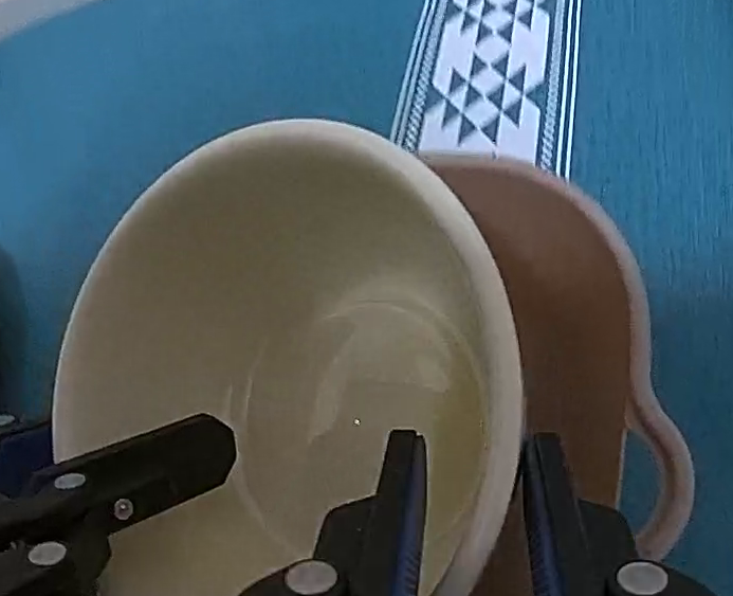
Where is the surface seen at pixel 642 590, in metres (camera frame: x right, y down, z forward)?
(0.032, 0.036, 0.067)

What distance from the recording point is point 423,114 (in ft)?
0.759

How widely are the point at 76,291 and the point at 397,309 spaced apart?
0.185 metres

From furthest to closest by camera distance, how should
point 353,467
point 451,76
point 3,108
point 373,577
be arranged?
point 3,108 > point 451,76 > point 353,467 > point 373,577

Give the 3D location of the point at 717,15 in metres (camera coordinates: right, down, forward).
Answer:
(0.126, -0.105, 0.197)

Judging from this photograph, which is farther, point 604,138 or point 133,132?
point 133,132

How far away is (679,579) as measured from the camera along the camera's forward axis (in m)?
0.068

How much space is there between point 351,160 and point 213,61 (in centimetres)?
20.9

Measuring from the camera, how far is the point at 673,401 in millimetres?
162

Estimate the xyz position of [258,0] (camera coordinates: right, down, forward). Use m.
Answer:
(-0.058, -0.147, 0.299)

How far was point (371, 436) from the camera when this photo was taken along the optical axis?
0.498 ft

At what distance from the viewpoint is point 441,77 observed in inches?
9.23

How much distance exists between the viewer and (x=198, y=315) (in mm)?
155

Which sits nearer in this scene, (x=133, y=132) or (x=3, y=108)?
(x=133, y=132)

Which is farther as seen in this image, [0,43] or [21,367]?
[0,43]

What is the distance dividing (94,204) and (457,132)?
177 mm

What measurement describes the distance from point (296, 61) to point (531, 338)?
0.602 ft

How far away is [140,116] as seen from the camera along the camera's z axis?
0.302 metres

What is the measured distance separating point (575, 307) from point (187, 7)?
288 mm

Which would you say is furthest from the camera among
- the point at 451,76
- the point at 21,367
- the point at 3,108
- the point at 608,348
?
the point at 3,108

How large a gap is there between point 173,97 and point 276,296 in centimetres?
18.3

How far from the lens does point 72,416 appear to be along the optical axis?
0.448 feet

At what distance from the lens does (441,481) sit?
138mm
